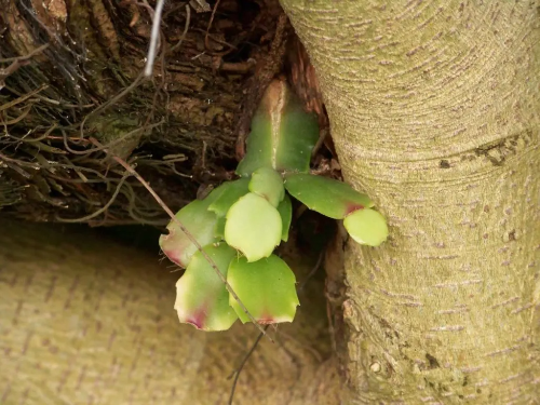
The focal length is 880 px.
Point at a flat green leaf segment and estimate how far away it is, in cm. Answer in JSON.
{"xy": [280, 134], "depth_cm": 36.3}
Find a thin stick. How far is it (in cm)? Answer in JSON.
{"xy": [186, 232], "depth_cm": 33.4}
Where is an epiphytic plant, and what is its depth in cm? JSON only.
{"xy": [259, 223], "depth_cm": 31.7}
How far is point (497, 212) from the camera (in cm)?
32.6
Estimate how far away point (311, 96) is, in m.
0.368
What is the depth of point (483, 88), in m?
0.307
